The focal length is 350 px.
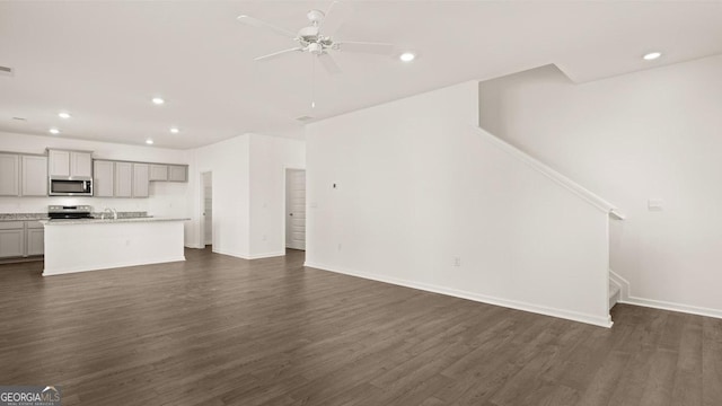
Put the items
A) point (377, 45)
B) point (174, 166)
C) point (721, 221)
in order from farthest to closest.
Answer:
point (174, 166) → point (721, 221) → point (377, 45)

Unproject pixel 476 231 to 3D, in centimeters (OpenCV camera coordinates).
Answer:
(147, 37, 450)

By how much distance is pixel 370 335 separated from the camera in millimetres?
3289

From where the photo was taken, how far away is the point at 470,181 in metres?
4.54

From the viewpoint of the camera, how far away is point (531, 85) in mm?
4973

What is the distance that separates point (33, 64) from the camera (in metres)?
3.89

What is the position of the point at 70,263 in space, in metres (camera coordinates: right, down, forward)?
(-5.15, 1.07, 6.27)

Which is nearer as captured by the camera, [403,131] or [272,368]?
[272,368]

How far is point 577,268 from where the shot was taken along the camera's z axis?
377 cm

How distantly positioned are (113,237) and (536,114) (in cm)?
766

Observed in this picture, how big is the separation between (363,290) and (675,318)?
3503 millimetres

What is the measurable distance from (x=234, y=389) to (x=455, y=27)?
3.32 metres

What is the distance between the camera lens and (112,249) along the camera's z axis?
6742 millimetres

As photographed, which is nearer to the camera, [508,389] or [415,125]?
[508,389]

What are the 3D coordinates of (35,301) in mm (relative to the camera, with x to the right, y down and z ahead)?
(-4013, 1217, 4359)

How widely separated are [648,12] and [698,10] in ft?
1.25

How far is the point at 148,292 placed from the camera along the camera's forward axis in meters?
4.81

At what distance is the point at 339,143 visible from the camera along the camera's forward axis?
246 inches

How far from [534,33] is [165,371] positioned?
13.6ft

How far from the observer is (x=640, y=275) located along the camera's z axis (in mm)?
4234

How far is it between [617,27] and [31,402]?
5.20 meters

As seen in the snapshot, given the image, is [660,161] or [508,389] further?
[660,161]

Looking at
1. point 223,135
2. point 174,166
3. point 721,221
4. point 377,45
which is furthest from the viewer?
point 174,166
